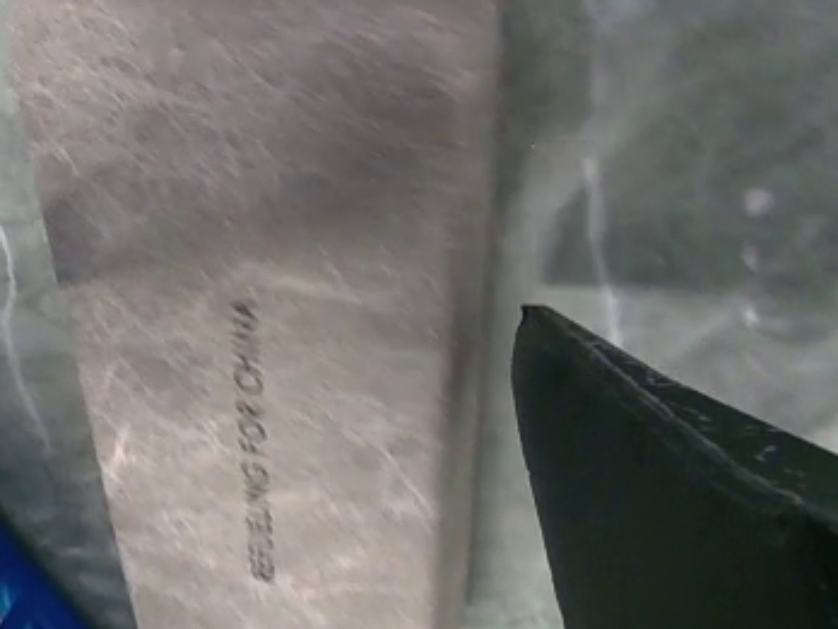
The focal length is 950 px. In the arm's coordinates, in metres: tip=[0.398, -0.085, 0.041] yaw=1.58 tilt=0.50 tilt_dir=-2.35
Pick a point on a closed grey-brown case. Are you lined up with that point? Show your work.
Closed grey-brown case: at (261, 295)
Spot straight below the gripper: (243, 315)
Offset right in the picture ~ 0.006 m
Offset up in the picture ~ 0.010 m
Picture right, in the arm's axes = (cos(yaw), sin(yaw)) = (cos(1.58), sin(1.58)) = (-0.009, 1.000)
Picture up, in the arm's axes = (-sin(yaw), cos(yaw)) = (-1.000, -0.009)
Move = offset right * picture right + offset up * picture up = 0.006 * (-0.009, 1.000) + 0.010 * (-1.000, -0.009) = (-0.010, 0.006) m
Goal = tip + move = (0.398, -0.085) + (-0.010, 0.006) = (0.388, -0.079) m
Length of the move = sqrt((-0.010)**2 + 0.006**2) = 0.012 m
Lined up (within 0.02 m)? 0.012 < 0.02, so yes
